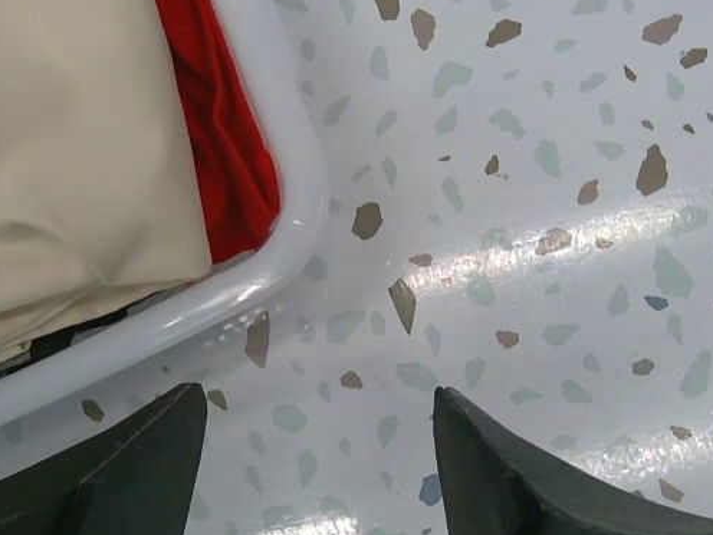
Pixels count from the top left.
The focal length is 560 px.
Judging by eye, pixel 505,331 is 27.3 centimeters from the camera.
Measured from the camera, pixel 684,240 is 27.2 centimeters away.
In the depth comparison of pixel 94,76 and pixel 236,87, the closer one is pixel 94,76.
Of pixel 393,455 and pixel 29,517, the one with the larger depth is pixel 393,455.
The photo places pixel 603,445 at a depth of 26.5 centimeters.
